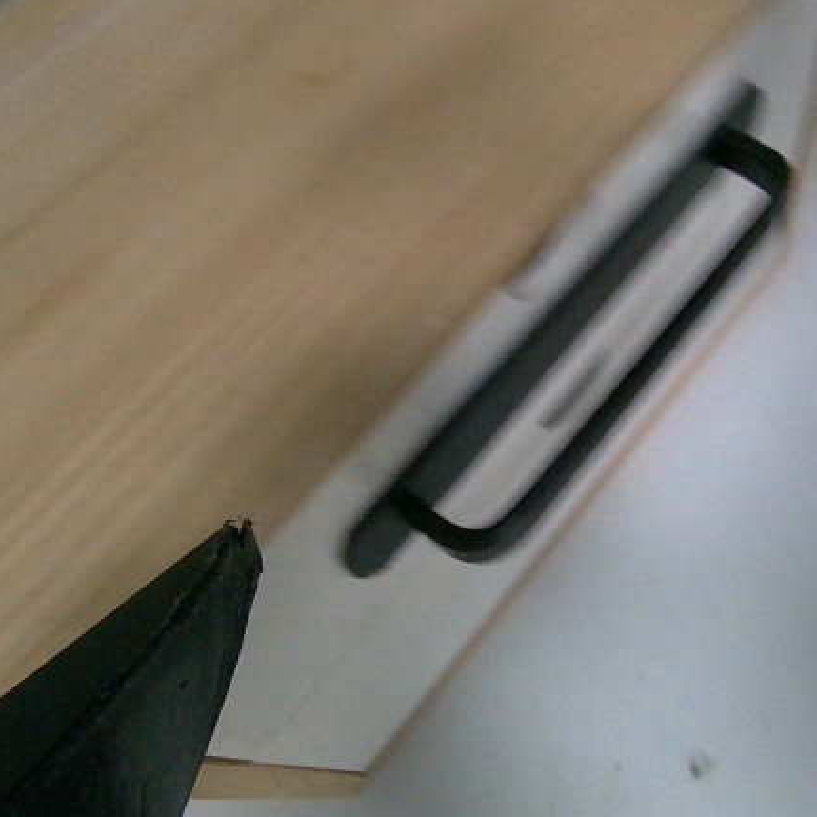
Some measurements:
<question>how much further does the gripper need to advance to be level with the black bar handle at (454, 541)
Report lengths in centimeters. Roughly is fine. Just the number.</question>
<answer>7</answer>
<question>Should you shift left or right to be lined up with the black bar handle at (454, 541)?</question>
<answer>left</answer>
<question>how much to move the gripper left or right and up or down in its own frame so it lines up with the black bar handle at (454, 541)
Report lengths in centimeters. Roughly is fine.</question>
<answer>left: 2 and down: 7</answer>
